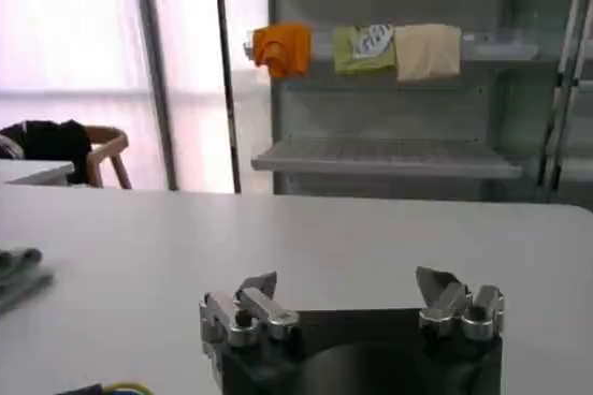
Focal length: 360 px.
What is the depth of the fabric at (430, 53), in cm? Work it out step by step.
Real span ≈ 18.8 cm
Opposite edges: (396, 53), (460, 53)
Span in pixels = 460 − 396 = 64 px
Distance = focal length × real span / span in pixels = 360 × 18.8 / 64 = 105.8 cm
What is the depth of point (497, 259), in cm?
45.5
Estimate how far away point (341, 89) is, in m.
1.482
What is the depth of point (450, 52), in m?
1.055
